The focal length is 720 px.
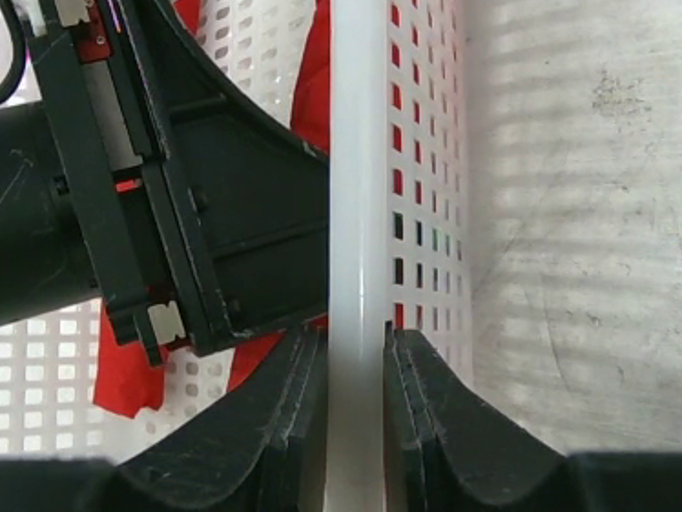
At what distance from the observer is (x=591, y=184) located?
0.705 feet

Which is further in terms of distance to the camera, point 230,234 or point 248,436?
point 230,234

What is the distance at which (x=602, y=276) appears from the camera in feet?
0.690

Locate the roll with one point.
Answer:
(310, 82)

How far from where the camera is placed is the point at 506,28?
23.9 cm

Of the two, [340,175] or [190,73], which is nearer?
[340,175]

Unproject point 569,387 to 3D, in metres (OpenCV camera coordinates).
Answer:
(0.069, 0.039, 0.214)

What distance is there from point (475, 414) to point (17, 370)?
0.962 feet

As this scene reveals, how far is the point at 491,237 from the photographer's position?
236 mm

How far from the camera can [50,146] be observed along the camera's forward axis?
17.7 centimetres

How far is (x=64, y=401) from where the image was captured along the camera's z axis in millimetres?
345

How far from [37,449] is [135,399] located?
0.201 ft

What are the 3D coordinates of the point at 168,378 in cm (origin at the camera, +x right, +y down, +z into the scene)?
(-7.8, 5.6, 33.1)

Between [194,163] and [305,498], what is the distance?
119 millimetres

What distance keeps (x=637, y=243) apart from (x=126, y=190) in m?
0.141

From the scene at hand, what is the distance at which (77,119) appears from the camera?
170 millimetres

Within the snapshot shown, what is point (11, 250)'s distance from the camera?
176mm

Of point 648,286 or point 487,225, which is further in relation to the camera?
point 487,225
